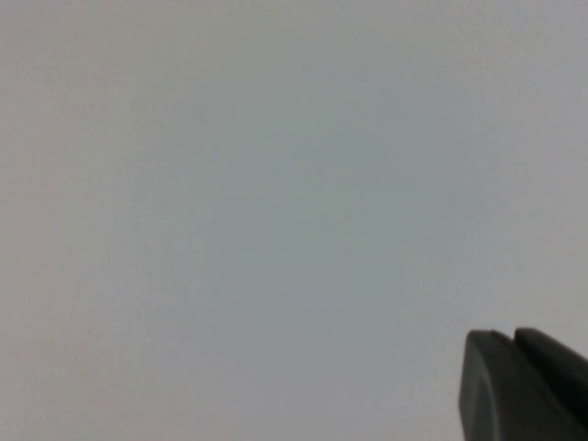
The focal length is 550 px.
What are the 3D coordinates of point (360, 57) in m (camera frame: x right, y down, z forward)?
(0.050, -0.122, 0.398)

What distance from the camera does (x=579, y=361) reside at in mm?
94

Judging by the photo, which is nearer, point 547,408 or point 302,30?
point 547,408

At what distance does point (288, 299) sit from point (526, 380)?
329 mm

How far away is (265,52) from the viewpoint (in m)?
0.402

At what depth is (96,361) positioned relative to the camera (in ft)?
1.407

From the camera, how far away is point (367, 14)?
398 millimetres

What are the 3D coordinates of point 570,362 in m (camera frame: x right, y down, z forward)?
(0.047, 0.023, 0.094)

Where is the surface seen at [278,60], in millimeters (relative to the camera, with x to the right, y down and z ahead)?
(-8, -121, 401)

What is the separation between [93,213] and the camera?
1.381 feet

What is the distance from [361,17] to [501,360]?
35.0cm

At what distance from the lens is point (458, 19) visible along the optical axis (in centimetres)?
39.5

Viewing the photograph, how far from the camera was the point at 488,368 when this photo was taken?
95mm

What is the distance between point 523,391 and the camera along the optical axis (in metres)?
0.084

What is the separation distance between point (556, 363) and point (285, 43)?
34.7 centimetres

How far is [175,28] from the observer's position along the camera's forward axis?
0.404m

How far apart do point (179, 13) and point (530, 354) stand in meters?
0.372

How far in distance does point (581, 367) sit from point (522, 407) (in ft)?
0.064

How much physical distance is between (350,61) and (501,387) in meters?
0.343
